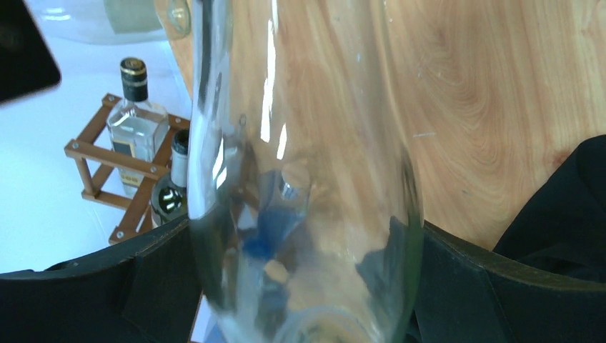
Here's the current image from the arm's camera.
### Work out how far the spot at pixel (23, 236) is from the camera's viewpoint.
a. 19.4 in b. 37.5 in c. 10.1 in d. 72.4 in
a.

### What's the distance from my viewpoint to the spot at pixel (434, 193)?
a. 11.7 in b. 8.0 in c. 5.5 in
a.

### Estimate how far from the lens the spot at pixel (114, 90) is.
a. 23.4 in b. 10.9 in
a.

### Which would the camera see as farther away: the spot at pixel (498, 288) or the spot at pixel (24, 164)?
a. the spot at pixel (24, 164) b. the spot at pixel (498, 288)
a.

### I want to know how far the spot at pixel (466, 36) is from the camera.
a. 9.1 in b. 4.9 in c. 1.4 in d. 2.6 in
a.

